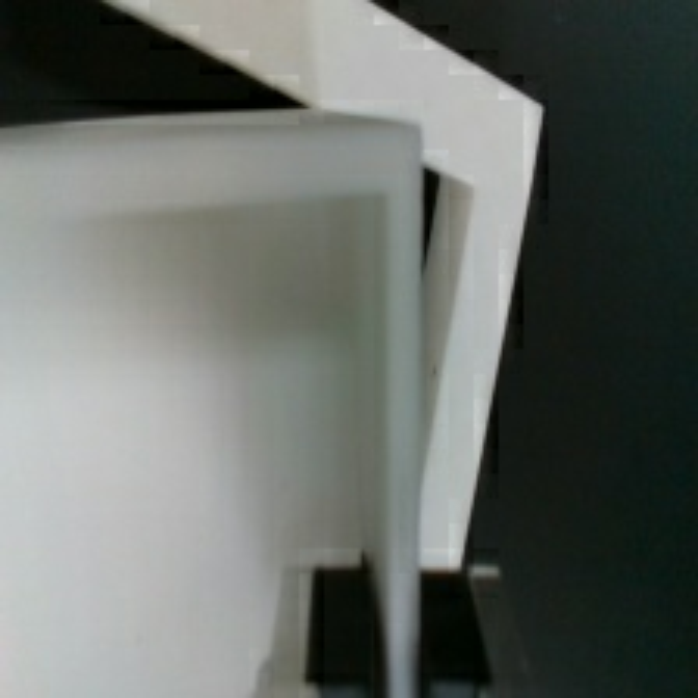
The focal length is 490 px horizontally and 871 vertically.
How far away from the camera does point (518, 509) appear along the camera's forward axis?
217 millimetres

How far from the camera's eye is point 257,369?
134 millimetres

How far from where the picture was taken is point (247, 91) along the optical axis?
170 mm

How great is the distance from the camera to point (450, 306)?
0.17 metres

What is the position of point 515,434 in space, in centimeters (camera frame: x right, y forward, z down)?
(6.9, 21.2, 2.2)

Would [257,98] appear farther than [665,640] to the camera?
No

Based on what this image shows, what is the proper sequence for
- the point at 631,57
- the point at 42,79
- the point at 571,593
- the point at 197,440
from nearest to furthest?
the point at 197,440, the point at 42,79, the point at 631,57, the point at 571,593

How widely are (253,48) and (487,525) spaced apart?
0.15m

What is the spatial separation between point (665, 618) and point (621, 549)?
0.04 meters

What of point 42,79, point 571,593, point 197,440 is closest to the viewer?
point 197,440

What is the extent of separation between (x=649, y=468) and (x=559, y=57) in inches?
4.67

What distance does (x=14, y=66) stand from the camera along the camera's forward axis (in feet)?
0.50

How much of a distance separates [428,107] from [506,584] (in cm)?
13.0

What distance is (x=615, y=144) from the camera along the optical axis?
20.4 centimetres

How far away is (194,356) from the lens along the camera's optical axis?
13.2 cm

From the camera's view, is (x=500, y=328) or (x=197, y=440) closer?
(x=197, y=440)

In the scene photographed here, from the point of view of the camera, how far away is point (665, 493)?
0.24 metres

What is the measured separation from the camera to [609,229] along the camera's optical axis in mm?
208

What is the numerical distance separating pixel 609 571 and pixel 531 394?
7.0 centimetres

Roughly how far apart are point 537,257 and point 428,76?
0.251 ft

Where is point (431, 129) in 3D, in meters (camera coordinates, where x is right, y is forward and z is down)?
(0.025, 0.156, -0.038)

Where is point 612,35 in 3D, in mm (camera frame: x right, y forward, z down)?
(103, 197, -69)
